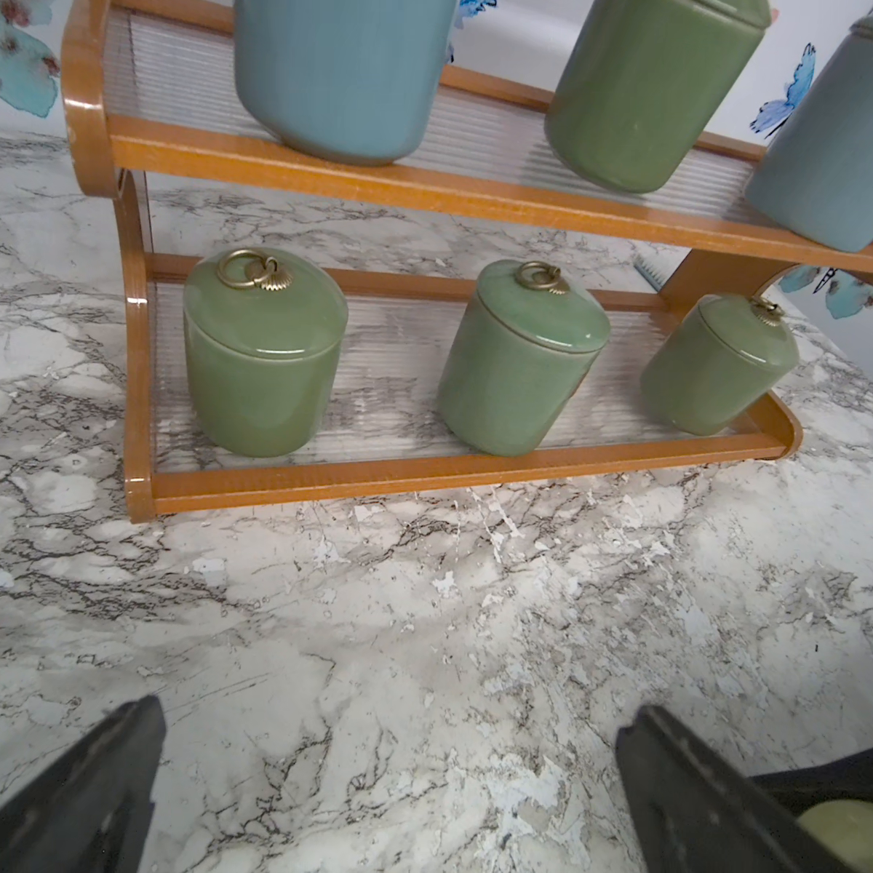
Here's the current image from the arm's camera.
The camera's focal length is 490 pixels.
If the yellow-green canister at x=533, y=329 and the green canister at x=727, y=353 were packed into a tray keeping their left-to-right order from the photo, which end would the yellow-green canister at x=533, y=329 go in, left or right?

left

Turn the picture upside down. Is the green canister at x=727, y=353 now to the right or left of the yellow-green canister at x=533, y=329?

left

